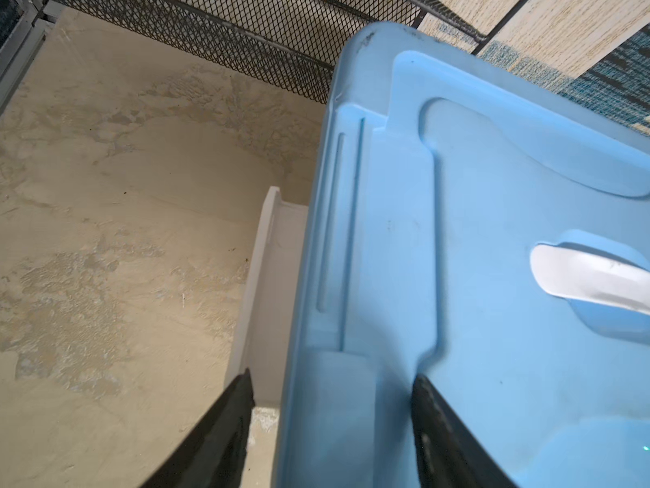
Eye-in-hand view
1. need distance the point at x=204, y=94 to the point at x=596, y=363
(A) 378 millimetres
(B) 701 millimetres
A
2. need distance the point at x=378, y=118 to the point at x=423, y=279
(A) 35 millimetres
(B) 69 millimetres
B
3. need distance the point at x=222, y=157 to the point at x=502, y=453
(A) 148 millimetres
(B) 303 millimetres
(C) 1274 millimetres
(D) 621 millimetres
B
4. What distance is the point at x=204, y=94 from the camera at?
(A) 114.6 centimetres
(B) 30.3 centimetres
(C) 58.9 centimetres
B
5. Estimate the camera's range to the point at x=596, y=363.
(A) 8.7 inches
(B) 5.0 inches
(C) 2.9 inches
B
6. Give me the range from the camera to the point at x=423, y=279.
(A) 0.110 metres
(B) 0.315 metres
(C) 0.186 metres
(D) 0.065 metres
A
